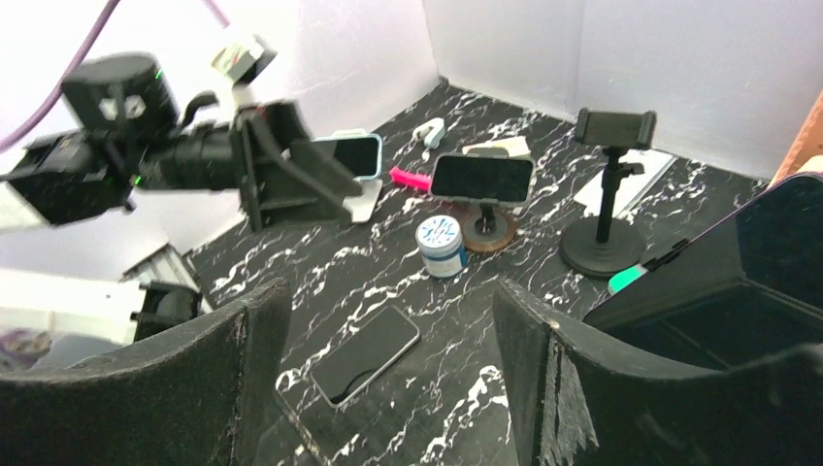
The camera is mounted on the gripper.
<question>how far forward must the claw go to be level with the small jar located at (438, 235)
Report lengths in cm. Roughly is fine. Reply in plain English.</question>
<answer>Counting only the direction the gripper points, the small jar located at (438, 235) is ahead of the jaw tips by 30 centimetres.</answer>
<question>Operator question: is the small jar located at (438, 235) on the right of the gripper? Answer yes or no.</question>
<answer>Yes</answer>
